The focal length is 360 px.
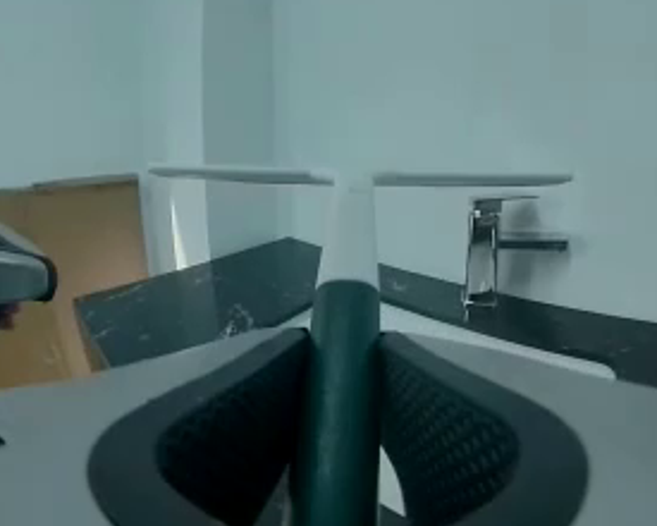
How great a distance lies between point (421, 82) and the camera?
0.534 meters

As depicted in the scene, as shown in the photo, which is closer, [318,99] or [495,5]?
[495,5]

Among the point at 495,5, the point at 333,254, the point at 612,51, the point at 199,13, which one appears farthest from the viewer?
the point at 199,13

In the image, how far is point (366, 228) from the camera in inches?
5.43

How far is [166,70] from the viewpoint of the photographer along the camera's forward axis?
0.742 metres

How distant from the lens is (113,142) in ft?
2.866

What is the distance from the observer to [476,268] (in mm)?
522

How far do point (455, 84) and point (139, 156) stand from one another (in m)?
0.859

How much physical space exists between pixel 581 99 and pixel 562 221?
17.7 cm

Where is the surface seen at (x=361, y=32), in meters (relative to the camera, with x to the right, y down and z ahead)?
(0.058, -0.421, 0.570)

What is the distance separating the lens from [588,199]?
426 millimetres

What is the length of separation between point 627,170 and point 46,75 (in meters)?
1.194

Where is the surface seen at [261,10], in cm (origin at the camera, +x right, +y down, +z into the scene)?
(-16.5, -55.5, 67.6)

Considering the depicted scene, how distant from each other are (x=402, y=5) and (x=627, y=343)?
62.4 centimetres

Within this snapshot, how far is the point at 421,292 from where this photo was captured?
1.975 feet

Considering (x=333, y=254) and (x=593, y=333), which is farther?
(x=593, y=333)

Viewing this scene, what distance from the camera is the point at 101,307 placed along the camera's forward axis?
547 millimetres

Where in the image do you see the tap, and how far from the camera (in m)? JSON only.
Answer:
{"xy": [498, 247], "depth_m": 0.497}
